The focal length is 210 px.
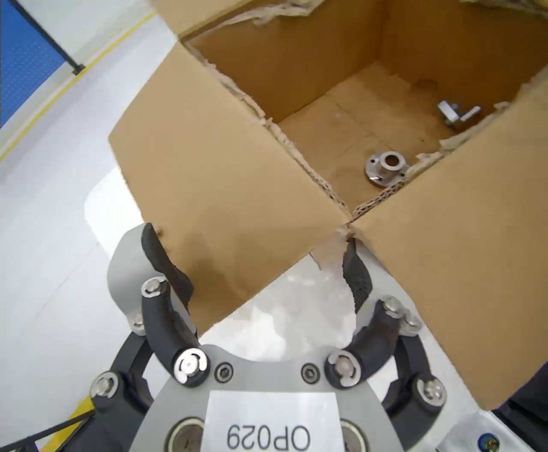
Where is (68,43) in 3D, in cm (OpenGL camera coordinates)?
(-184.1, 175.3, -165.5)

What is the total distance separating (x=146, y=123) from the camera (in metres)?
0.171

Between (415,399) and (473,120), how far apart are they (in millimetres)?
382

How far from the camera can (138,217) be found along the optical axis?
32.7cm

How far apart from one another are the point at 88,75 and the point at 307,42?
8.454 feet

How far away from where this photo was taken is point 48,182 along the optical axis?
1.408m

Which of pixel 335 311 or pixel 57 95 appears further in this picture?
pixel 57 95

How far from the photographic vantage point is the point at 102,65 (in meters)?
1.745

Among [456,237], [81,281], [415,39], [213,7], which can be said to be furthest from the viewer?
[81,281]

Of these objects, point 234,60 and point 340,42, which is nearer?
point 234,60

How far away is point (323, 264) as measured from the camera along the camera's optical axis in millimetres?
248

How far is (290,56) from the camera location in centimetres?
24.3

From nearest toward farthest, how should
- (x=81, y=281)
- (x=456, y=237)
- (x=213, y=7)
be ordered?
(x=456, y=237), (x=213, y=7), (x=81, y=281)

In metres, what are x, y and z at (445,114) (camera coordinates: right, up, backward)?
(0.256, 0.166, -0.273)

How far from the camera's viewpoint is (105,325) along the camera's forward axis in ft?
3.296

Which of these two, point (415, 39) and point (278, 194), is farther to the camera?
point (415, 39)

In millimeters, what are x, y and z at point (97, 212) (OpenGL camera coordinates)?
(-293, 31, -344)

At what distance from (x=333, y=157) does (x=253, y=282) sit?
248 millimetres

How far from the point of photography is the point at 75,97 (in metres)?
1.672

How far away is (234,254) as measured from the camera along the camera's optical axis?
12.0 cm

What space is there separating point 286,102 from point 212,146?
218mm

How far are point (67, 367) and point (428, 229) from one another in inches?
62.30

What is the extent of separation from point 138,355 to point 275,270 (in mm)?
70
